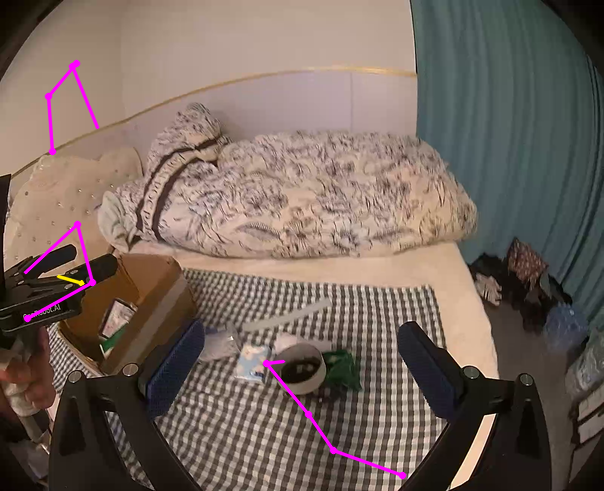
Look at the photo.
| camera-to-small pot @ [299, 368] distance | 33 centimeters |
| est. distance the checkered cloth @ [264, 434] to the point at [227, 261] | 48 centimeters |
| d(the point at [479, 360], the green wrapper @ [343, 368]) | 27 centimeters |
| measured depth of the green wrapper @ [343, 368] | 34 centimeters |
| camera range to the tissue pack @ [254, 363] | 37 centimeters |
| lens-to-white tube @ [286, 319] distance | 47 centimeters |
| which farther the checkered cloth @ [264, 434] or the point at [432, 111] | the point at [432, 111] |
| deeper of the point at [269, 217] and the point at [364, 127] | the point at [364, 127] |
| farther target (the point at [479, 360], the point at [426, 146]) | the point at [426, 146] |
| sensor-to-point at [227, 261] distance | 65 centimeters |
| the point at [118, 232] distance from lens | 71 centimeters |
